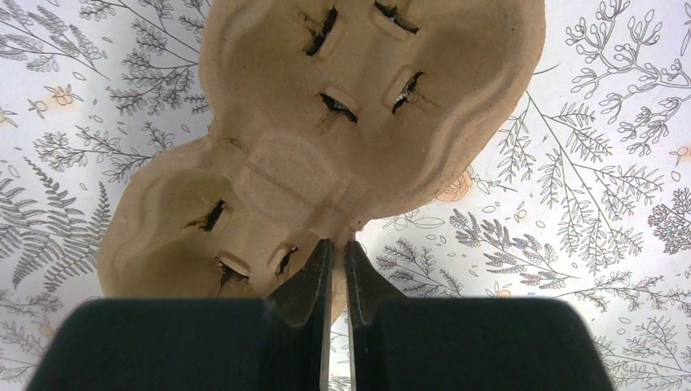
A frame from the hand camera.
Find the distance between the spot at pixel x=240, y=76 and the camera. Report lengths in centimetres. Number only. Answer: 12.6
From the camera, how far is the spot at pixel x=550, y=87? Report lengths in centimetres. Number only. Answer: 20.1
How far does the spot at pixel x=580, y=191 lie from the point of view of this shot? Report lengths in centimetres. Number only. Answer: 22.8
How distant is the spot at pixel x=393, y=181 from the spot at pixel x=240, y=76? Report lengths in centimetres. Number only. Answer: 6.7
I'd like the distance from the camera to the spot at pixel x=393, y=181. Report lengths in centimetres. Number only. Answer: 13.0
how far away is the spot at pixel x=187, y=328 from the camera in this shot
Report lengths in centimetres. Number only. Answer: 3.2
